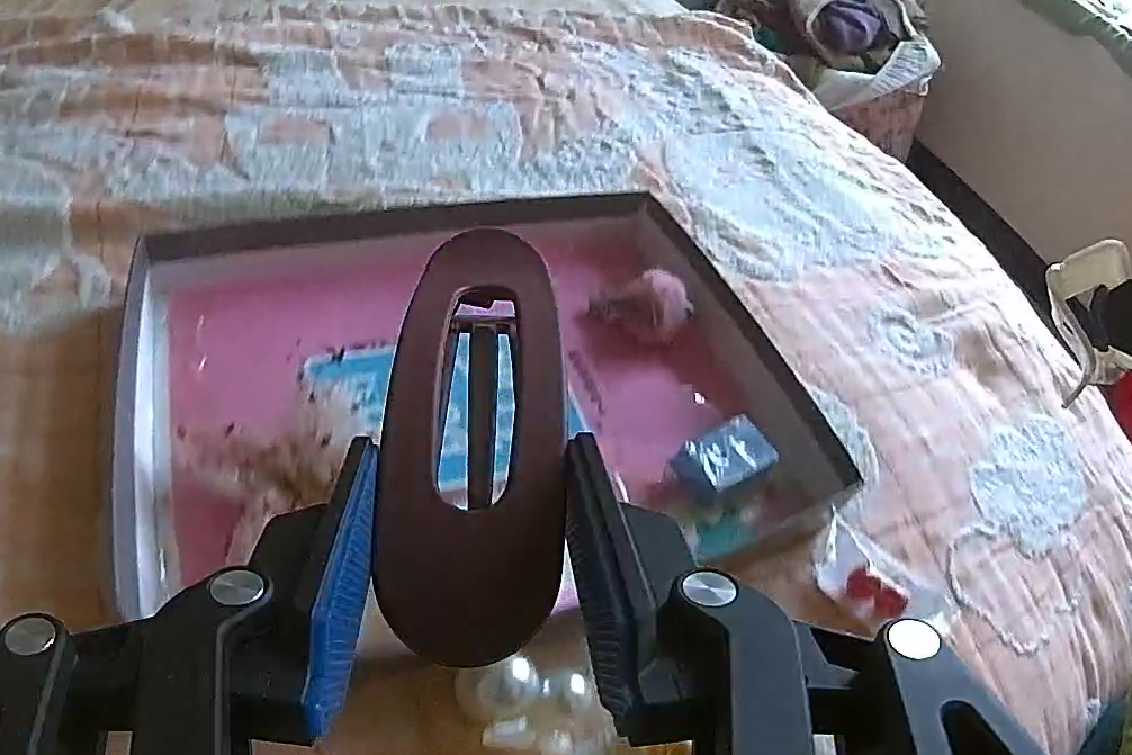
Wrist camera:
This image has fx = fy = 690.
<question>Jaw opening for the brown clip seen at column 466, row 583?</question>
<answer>1.2 inches</answer>
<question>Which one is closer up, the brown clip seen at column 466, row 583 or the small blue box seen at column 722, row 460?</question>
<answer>The brown clip</answer>
